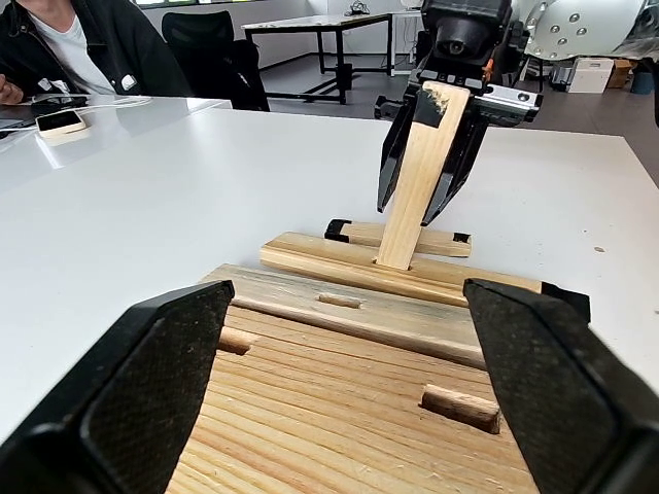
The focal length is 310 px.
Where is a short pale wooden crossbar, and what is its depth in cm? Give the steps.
Pixel: (412, 185)
Endpoints: (385, 265), (447, 85)
Size in the image = √((447 - 385)² + (265 - 85)²) = 190 px
Physical size ≈ 11.8 cm
Depth = focal length × physical size / size in the image = 310 × 11.8 / 190 = 19.3 cm
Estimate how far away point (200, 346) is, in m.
0.077
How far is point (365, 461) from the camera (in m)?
0.135
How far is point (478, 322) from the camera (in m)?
0.087
